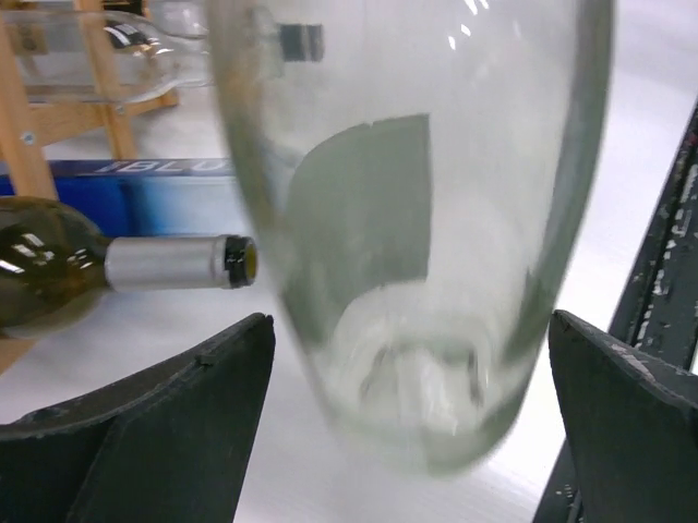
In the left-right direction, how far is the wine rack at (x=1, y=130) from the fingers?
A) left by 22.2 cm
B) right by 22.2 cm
A
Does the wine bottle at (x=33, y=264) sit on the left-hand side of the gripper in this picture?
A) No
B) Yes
B
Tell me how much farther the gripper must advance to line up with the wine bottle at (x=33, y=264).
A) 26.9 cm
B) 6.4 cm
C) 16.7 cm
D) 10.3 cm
B
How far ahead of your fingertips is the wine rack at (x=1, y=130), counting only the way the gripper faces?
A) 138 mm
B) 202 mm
A
